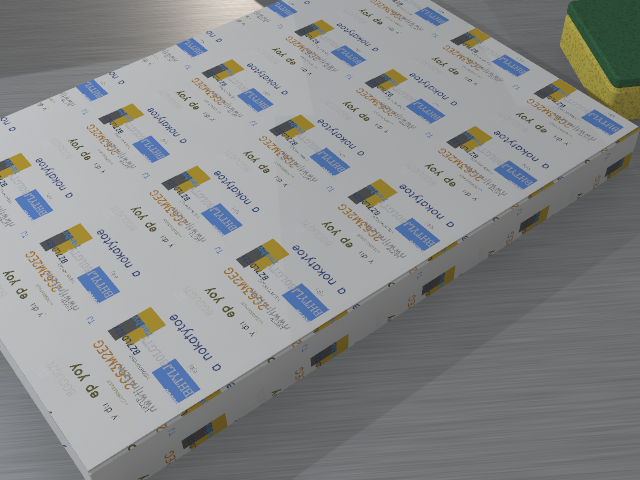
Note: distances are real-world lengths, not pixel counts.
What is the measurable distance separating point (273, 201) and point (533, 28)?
19.3cm

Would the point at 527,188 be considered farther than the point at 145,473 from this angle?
Yes

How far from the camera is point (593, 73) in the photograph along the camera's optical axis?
39.8cm

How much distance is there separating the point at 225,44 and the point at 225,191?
99 millimetres

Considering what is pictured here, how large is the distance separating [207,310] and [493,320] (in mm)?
103

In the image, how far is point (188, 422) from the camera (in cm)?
27.4

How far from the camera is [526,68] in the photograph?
1.279ft

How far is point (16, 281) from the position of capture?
1.010 ft

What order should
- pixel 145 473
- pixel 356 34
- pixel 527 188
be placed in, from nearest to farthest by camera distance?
pixel 145 473
pixel 527 188
pixel 356 34

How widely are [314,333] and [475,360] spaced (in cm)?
5.9

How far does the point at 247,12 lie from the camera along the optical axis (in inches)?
18.20

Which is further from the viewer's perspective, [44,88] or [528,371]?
[44,88]

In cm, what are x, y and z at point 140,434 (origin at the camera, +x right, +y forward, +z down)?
(-5.4, 26.5, 5.8)

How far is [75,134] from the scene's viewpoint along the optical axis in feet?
1.190

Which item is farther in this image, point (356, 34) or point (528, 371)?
point (356, 34)

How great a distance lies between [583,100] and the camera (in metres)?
0.373

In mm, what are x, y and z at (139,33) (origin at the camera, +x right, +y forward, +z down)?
(-92, 450, -105)

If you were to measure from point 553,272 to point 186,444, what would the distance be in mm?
150

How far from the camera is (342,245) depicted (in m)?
0.318

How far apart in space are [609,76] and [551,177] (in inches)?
2.83

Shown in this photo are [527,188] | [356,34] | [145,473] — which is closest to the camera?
[145,473]

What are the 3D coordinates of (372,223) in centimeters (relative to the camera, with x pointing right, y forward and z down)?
(1.9, 32.5, -0.6)

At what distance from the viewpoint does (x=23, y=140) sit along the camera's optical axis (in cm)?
36.1
